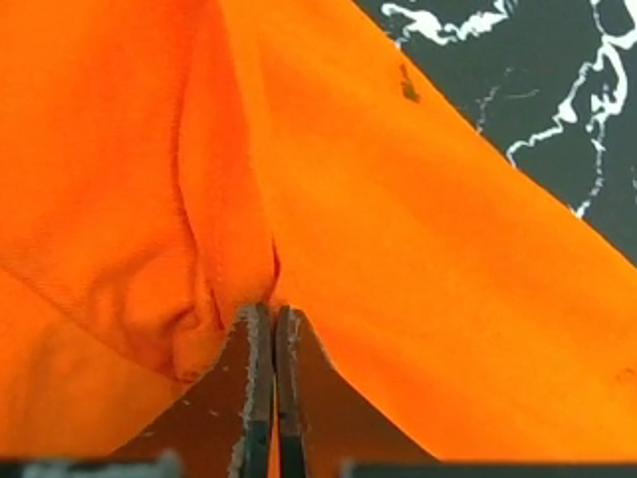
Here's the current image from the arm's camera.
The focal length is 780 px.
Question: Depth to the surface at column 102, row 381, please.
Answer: 15.2 centimeters

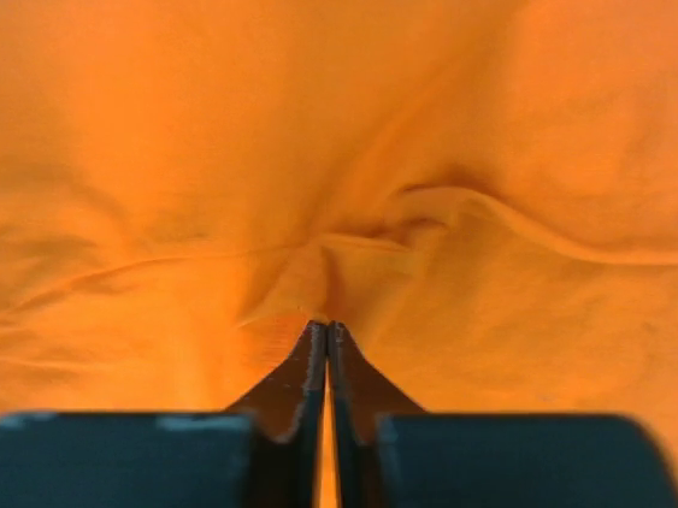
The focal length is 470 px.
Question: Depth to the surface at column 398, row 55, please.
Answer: 14.0 centimeters

